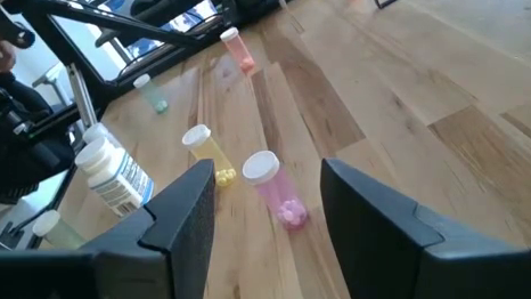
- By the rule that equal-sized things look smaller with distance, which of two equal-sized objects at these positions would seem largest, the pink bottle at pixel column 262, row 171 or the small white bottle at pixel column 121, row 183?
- The pink bottle
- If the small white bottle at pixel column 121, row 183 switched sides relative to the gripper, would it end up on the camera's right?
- Yes
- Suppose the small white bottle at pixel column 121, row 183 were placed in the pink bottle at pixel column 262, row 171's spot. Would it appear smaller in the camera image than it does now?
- No
